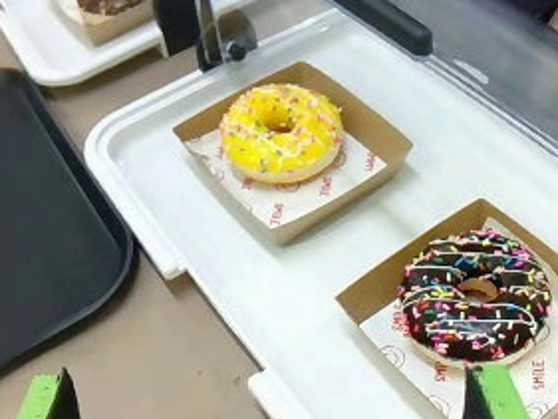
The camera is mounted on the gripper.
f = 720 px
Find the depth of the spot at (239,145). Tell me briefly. Around 513 mm.
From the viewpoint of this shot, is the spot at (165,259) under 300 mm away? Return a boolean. false
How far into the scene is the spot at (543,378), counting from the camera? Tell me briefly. 390 mm.
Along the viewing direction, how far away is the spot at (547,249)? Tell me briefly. 432 mm or so.
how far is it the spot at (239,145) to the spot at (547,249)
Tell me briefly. 225 mm or so.
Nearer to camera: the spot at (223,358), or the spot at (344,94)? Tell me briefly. The spot at (223,358) is nearer the lens.
